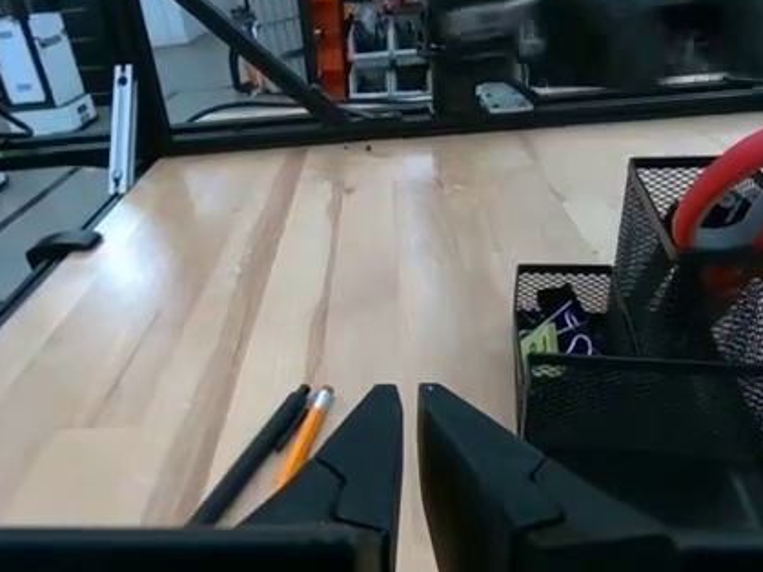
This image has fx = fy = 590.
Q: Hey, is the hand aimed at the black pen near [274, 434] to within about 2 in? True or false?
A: false
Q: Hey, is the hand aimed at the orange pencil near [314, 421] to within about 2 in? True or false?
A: false
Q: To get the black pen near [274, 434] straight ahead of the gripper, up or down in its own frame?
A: down
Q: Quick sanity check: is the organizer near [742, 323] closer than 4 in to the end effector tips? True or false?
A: false
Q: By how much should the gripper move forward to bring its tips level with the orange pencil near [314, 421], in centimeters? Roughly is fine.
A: about 16 cm
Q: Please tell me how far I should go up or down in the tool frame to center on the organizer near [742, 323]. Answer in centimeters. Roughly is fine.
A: down 3 cm
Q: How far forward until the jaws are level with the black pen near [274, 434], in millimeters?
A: about 152 mm
